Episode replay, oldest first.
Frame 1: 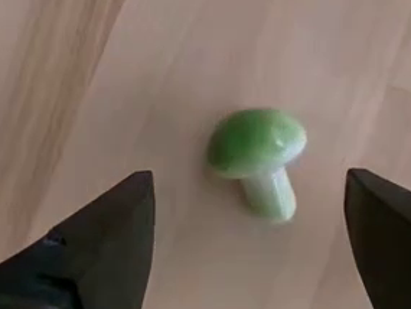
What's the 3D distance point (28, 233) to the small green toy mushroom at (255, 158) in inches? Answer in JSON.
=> {"answer_in": 3}
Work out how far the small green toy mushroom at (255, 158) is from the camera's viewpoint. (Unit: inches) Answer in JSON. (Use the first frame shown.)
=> {"answer_in": 5}
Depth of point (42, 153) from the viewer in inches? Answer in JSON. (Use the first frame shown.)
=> {"answer_in": 6}
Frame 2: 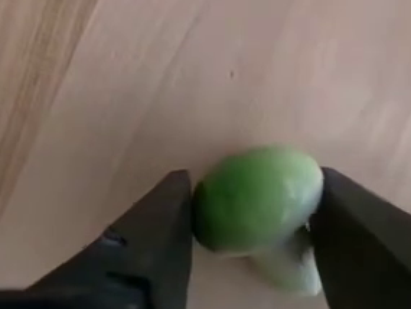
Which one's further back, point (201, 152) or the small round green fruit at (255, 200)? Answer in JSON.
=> {"answer": "point (201, 152)"}
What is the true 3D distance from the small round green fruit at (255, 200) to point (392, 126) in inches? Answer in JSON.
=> {"answer_in": 2}
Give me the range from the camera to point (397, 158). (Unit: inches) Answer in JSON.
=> {"answer_in": 5}
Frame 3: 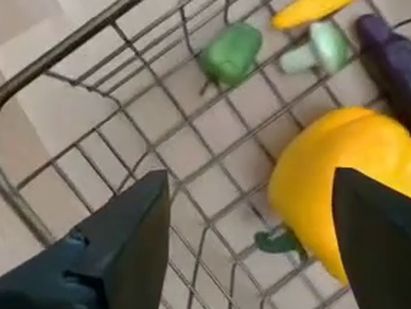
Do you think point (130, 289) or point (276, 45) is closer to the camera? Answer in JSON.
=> {"answer": "point (130, 289)"}
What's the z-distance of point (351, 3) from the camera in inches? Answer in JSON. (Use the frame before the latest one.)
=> {"answer_in": 5}
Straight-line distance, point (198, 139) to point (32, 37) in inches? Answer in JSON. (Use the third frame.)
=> {"answer_in": 4}
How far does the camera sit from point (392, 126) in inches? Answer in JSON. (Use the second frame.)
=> {"answer_in": 5}
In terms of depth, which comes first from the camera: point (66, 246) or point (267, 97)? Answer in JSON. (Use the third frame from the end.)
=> {"answer": "point (66, 246)"}
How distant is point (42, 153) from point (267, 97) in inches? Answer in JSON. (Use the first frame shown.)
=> {"answer_in": 3}
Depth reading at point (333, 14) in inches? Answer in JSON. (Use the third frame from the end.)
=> {"answer_in": 6}
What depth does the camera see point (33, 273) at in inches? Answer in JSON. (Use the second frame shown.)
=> {"answer_in": 5}
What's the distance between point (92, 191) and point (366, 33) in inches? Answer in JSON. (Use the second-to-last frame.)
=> {"answer_in": 3}
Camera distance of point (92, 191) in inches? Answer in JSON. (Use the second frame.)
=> {"answer_in": 5}
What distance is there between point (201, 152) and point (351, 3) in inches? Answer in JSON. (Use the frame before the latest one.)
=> {"answer_in": 2}
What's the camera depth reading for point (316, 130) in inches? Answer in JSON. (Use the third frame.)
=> {"answer_in": 9}
